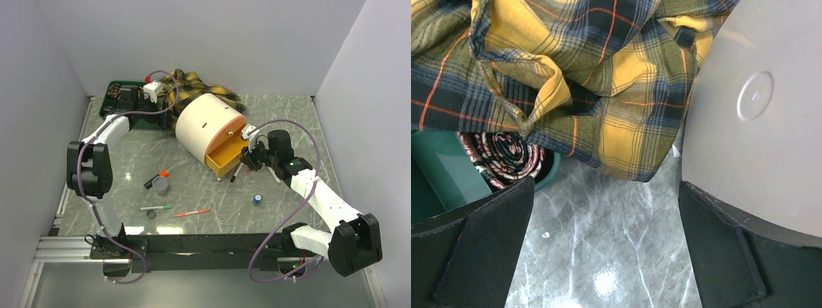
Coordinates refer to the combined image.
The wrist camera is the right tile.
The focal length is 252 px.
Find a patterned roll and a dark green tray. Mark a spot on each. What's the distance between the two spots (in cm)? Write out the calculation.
Patterned roll: at (501, 154), depth ≈ 23.2 cm
Dark green tray: at (449, 179), depth ≈ 25.0 cm
Difference in the image plane ≈ 6.6 cm
Depth difference = 25.0 − 23.2 = 1.8 cm
Total distance = √(difference in the image plane² + depth difference²) = √(6.6² + 1.8²) = 6.8 cm
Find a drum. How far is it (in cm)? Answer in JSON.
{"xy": [758, 128], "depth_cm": 16.9}
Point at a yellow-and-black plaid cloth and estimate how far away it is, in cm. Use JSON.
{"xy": [603, 77], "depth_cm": 22.2}
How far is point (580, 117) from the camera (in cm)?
21.1
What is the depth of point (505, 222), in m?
0.111
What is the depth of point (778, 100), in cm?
15.6
